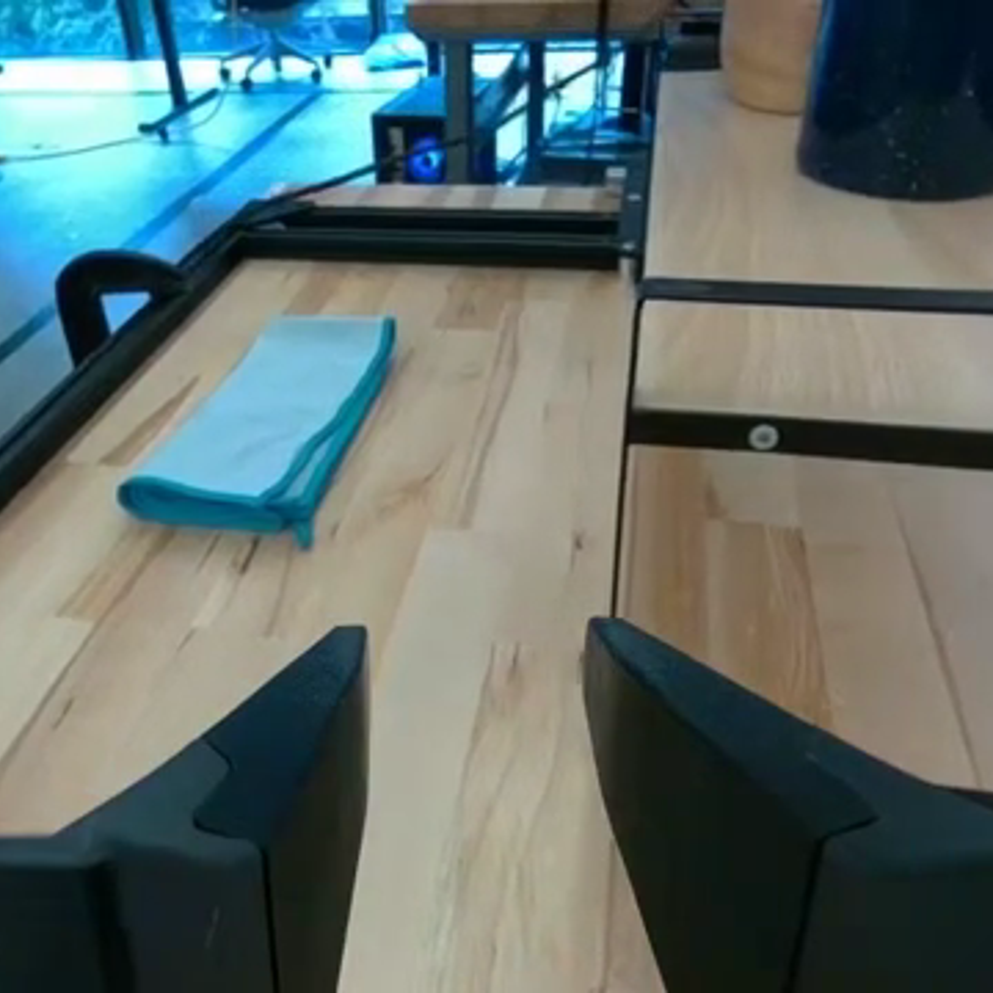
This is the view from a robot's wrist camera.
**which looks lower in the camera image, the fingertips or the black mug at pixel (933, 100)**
the fingertips

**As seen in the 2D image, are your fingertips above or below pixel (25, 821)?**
above

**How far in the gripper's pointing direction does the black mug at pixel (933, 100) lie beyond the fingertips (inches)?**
10.4

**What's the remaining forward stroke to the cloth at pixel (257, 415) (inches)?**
15.7

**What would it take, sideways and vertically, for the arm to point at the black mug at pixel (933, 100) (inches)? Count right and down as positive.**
+7.5, -3.3

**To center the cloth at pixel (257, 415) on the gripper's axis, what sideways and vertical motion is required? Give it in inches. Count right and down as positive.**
-3.4, +2.7

